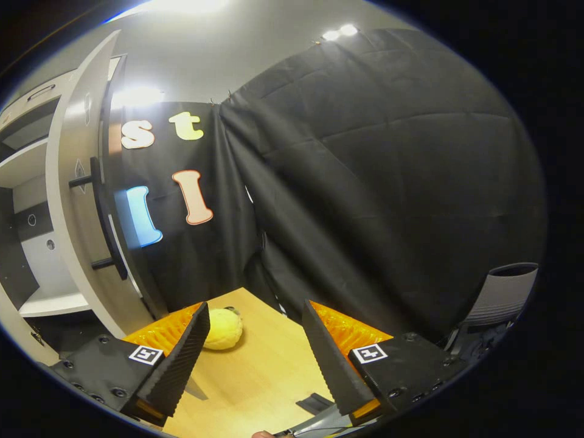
Is the surface at (332,351) nearer the camera than the surface at (193,220) is?
a: Yes
b: No

a: Yes

How far back from the lens is the surface at (353,118)?
a: 88.7 cm
b: 60.6 cm

b: 60.6 cm

The surface at (269,367) — depth?
a: 41.2 cm
b: 87.6 cm
c: 186.4 cm

a: 41.2 cm

Which one is more distant from the lens: the surface at (378,303) or the surface at (317,334)?
a: the surface at (378,303)
b: the surface at (317,334)

a: the surface at (378,303)

depth of the surface at (344,244)
a: 10.2 cm
b: 19.9 cm
c: 39.1 cm
d: 76.6 cm

d: 76.6 cm

